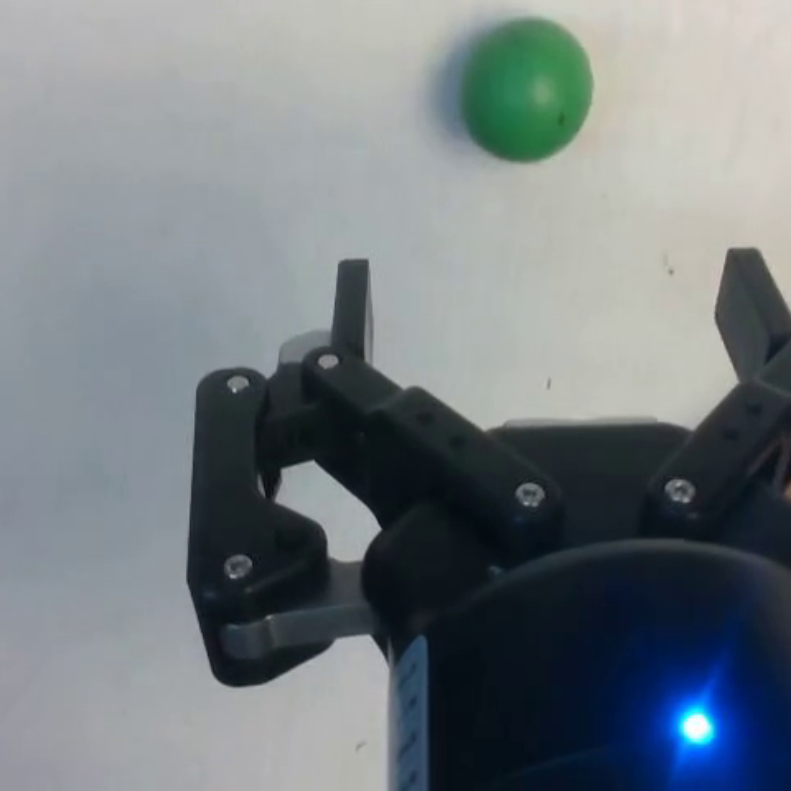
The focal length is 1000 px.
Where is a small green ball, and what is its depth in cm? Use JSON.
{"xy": [524, 88], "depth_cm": 31.2}
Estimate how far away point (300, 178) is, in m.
0.368
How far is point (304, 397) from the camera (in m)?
0.178
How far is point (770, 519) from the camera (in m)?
0.137
